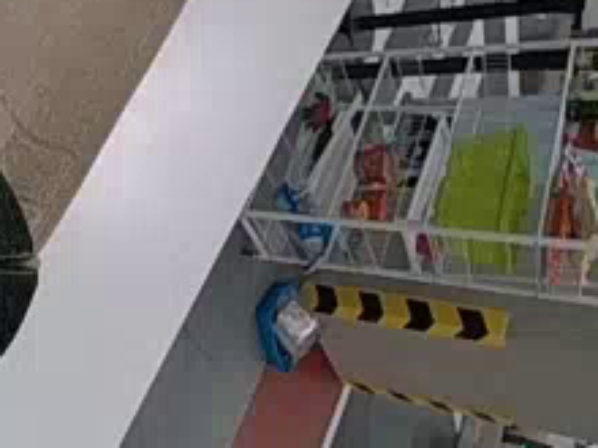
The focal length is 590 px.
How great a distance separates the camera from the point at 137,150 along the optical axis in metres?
0.37

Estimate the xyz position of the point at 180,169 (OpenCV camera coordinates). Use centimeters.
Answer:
(-8.4, -3.8, 41.3)

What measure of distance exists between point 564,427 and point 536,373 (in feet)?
1.48

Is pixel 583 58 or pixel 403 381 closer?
pixel 583 58

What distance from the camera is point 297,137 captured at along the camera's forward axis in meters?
2.06

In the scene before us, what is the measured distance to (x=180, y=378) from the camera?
5.963 ft

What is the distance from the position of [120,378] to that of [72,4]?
0.749 ft

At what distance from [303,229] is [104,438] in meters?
1.44

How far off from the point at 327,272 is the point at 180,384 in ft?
2.61

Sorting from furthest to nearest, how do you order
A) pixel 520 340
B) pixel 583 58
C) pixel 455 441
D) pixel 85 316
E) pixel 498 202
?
pixel 455 441
pixel 520 340
pixel 583 58
pixel 498 202
pixel 85 316

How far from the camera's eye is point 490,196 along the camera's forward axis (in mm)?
1625

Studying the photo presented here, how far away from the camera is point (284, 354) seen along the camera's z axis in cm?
226.6

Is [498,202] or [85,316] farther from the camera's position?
[498,202]

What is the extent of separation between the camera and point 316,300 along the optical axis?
2.43 m

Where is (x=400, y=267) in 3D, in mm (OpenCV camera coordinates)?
(369, 165, 2247)

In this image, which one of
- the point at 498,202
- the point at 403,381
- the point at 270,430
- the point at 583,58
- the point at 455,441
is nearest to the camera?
the point at 498,202

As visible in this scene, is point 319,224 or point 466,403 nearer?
point 319,224

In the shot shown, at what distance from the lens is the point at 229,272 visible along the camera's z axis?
201.0 centimetres

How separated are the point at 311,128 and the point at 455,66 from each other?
1.836 feet

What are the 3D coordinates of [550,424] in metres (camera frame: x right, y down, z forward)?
(1.027, 0.834, 2.507)

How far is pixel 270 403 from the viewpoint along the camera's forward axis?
7.863 ft

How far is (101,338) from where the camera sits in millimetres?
355

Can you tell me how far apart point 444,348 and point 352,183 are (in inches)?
34.68
